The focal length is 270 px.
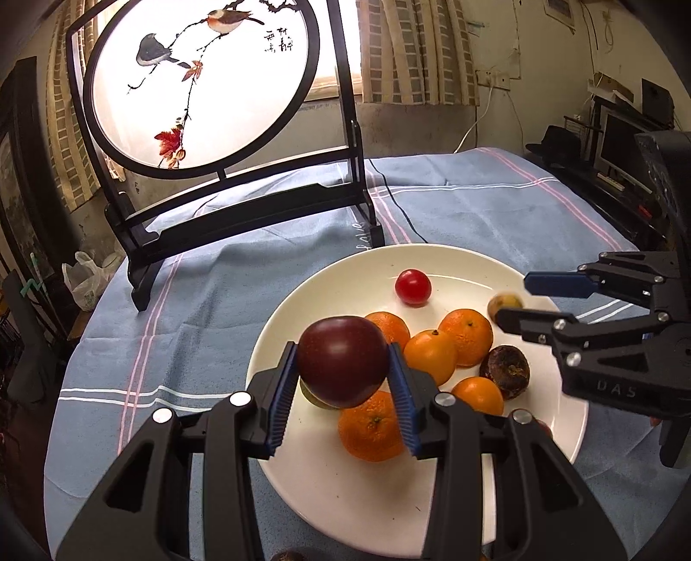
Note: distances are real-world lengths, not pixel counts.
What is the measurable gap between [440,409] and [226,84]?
0.342m

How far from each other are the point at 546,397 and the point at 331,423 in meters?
0.164

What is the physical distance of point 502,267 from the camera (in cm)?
21.5

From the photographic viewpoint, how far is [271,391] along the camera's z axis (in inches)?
3.39

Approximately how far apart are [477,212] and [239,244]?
35.0cm

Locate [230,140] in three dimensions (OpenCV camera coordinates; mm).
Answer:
(-131, -170, 261)

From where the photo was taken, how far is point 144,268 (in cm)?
31.8

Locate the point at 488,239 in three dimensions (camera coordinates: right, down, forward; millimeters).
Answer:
(188, -57, 301)

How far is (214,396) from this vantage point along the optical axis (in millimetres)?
195

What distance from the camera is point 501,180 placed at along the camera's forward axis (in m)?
0.420

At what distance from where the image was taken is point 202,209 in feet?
1.499

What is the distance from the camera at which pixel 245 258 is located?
1.077 feet

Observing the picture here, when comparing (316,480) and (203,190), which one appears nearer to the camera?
(316,480)

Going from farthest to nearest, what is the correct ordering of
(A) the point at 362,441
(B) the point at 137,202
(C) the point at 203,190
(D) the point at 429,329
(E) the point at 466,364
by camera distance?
1. (B) the point at 137,202
2. (C) the point at 203,190
3. (D) the point at 429,329
4. (E) the point at 466,364
5. (A) the point at 362,441

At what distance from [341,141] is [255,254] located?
0.772 meters

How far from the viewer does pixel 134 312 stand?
0.937 feet

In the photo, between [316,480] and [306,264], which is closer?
[316,480]

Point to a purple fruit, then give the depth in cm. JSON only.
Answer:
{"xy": [343, 360], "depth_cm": 10.0}
